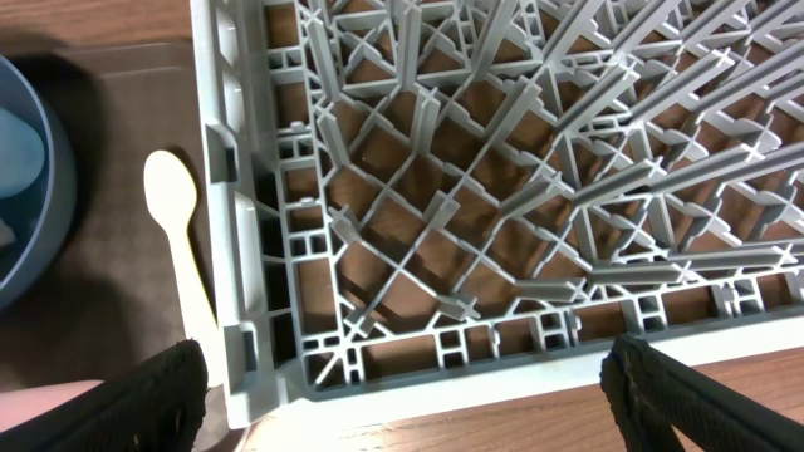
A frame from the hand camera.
Is the tool tip left of the spoon seen at (x=171, y=196)? Format: JSON
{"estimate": false}
How far in the gripper's pointing direction does the spoon seen at (x=171, y=196) lie beyond the fingertips? Use millimetres. Format: JSON
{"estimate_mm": 186}
